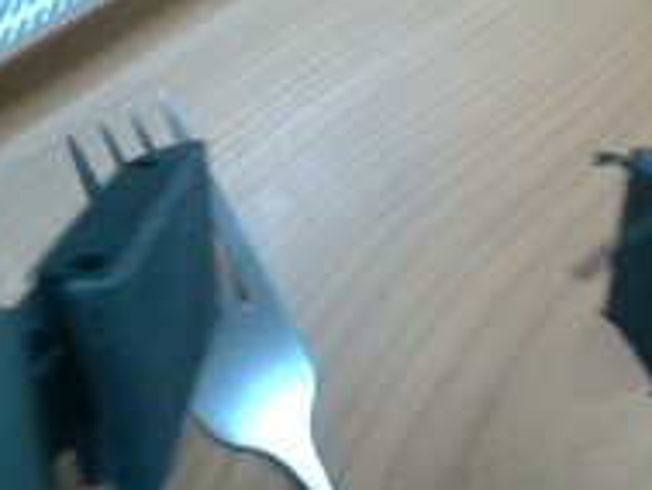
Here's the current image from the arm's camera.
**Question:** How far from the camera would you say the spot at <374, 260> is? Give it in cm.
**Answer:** about 14.7 cm

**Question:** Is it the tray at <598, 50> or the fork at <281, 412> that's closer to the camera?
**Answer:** the fork

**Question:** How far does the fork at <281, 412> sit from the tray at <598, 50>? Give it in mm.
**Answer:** about 111 mm

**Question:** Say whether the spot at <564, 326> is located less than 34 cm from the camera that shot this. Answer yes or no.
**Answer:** yes

